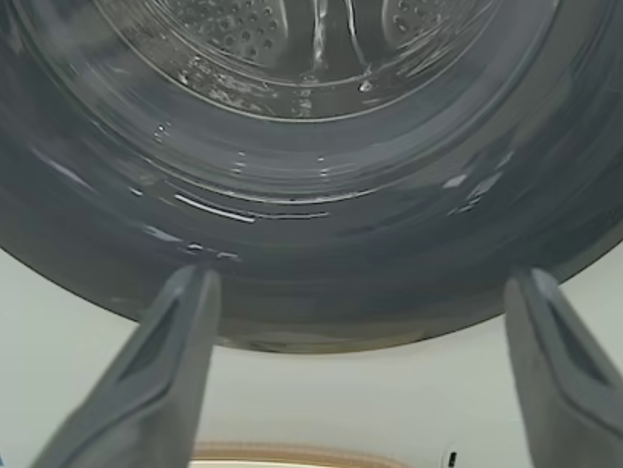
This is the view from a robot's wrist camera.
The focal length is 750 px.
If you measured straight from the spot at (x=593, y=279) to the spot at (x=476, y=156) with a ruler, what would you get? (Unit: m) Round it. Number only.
0.12
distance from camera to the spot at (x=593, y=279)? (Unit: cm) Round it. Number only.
46
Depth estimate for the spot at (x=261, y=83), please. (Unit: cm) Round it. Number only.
45
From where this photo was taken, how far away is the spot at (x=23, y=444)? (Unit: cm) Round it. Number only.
60
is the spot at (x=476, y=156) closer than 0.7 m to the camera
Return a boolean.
True
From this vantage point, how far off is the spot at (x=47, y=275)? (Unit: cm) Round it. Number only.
46
